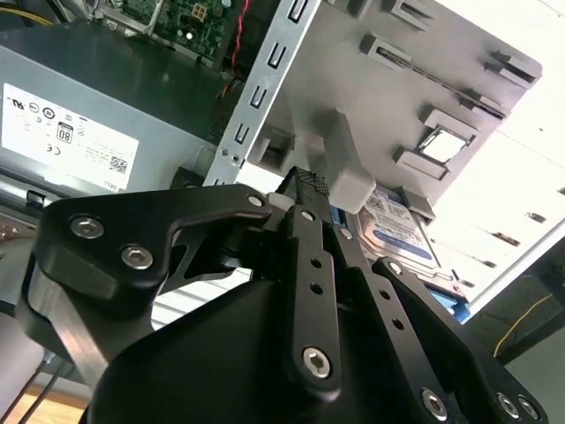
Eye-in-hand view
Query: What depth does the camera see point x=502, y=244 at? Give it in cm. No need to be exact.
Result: about 43 centimetres
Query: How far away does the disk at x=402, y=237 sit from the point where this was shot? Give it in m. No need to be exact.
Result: about 0.30 metres
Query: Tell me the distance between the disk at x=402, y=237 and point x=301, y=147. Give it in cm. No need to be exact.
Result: about 14 centimetres
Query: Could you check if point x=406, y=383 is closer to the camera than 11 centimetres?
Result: yes
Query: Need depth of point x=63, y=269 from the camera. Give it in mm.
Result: about 68 millimetres
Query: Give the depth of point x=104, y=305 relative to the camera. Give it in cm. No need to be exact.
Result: about 7 centimetres
